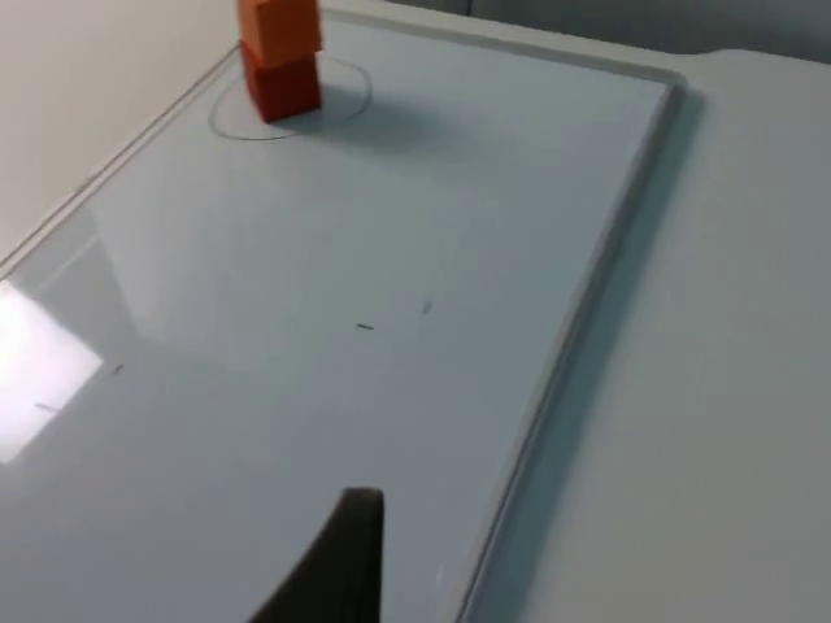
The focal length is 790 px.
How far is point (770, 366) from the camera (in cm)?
47.0
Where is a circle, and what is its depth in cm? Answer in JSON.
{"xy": [344, 81], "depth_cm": 68.4}
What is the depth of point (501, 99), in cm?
65.7
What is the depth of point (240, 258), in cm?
54.2
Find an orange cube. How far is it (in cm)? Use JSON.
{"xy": [278, 29], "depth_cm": 58.7}
